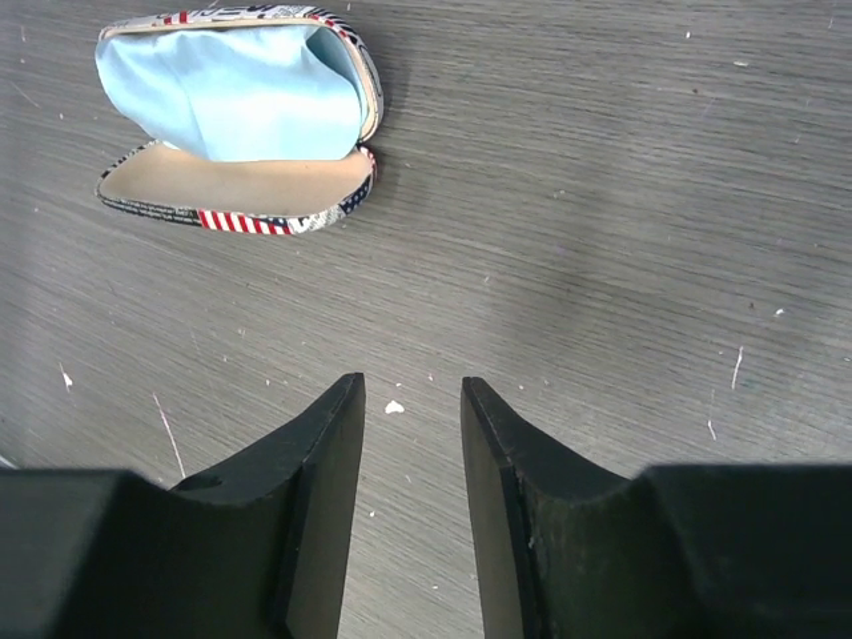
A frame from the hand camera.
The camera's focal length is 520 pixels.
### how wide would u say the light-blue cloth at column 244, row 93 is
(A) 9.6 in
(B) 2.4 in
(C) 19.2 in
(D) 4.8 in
B

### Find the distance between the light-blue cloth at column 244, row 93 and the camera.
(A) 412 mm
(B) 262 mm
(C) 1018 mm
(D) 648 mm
B

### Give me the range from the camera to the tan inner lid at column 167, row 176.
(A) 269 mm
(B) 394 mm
A

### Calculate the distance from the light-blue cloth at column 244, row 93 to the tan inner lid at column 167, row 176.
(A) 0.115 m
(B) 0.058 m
B

